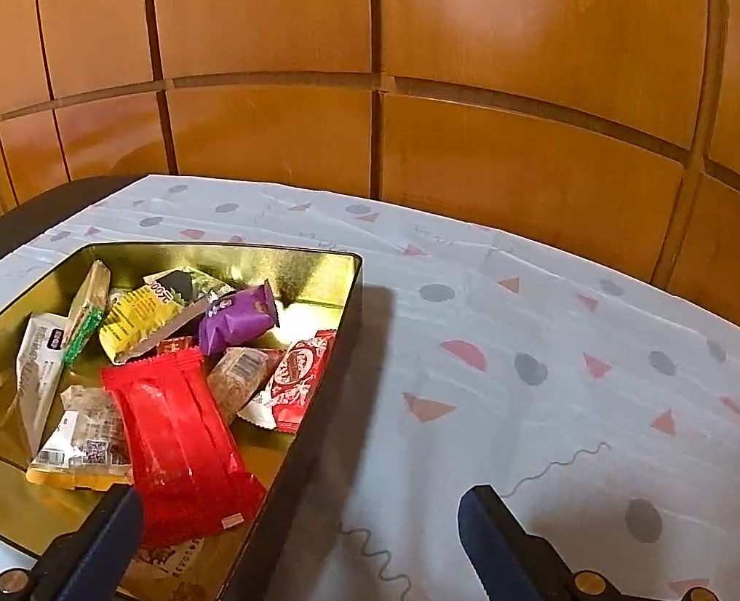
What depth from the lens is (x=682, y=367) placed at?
0.331m

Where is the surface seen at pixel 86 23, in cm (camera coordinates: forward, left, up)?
(59.4, 48.7, 54.8)

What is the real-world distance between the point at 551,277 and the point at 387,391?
0.241m

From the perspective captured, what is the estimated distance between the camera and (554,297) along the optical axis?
1.296 ft

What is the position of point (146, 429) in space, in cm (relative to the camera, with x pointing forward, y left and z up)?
(19.8, 11.2, -6.3)

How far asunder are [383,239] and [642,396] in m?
0.288

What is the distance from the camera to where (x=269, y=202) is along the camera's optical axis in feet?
1.790

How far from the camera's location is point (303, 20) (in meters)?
0.491

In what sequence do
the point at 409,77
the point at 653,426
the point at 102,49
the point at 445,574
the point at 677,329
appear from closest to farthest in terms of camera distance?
the point at 445,574
the point at 653,426
the point at 677,329
the point at 409,77
the point at 102,49

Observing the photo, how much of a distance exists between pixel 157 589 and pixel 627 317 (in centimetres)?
42.7

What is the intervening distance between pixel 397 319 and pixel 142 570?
9.73 inches

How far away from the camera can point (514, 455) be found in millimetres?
246

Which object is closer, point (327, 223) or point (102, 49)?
point (327, 223)

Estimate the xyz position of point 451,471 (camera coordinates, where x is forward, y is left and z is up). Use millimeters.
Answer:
(233, -47, -93)

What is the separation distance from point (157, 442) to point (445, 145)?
0.454 metres

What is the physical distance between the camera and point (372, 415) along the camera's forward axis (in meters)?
0.262

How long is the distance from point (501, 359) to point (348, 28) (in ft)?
1.398

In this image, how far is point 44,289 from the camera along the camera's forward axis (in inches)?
12.43

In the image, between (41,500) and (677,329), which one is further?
(677,329)

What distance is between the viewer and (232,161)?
2.143 ft

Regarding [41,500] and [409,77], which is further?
[409,77]

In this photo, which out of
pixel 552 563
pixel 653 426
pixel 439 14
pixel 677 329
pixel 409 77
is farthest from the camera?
pixel 409 77

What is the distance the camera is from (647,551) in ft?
0.625
